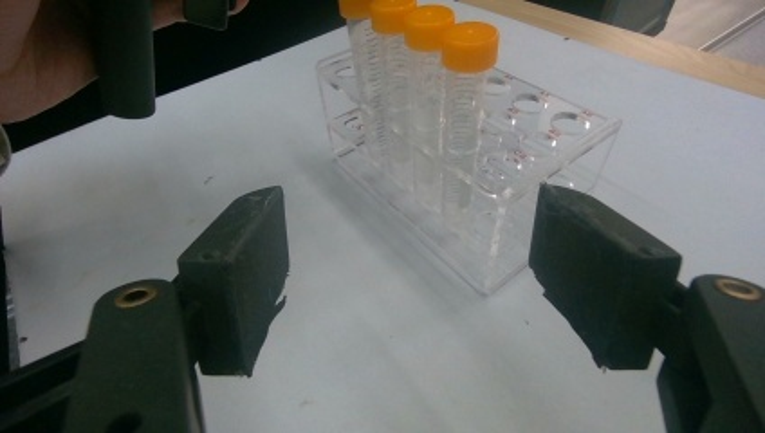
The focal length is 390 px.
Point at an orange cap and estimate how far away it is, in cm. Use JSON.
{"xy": [471, 38], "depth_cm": 14.1}
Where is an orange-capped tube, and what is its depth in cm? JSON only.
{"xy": [387, 24], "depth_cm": 16.9}
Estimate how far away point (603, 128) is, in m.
0.179
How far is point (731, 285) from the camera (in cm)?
6.2
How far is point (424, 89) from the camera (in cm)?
17.4
